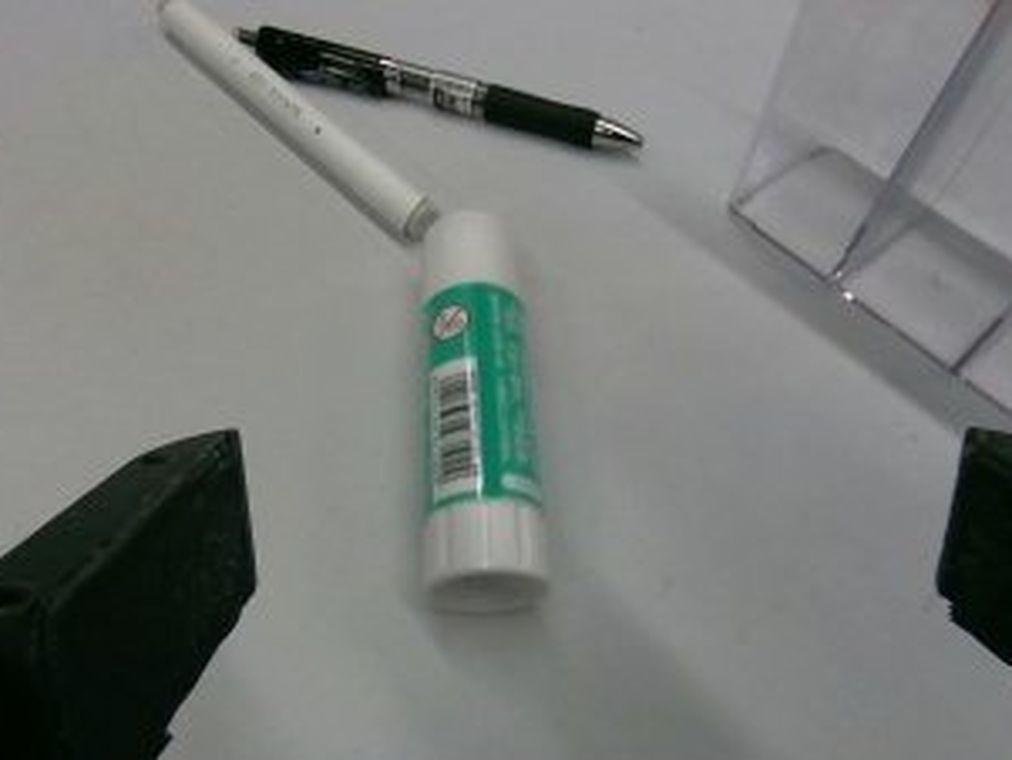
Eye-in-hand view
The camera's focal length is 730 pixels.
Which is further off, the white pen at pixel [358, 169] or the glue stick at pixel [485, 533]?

the white pen

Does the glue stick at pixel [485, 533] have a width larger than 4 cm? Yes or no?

no

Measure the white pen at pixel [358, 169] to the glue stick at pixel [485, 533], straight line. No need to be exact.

13 cm

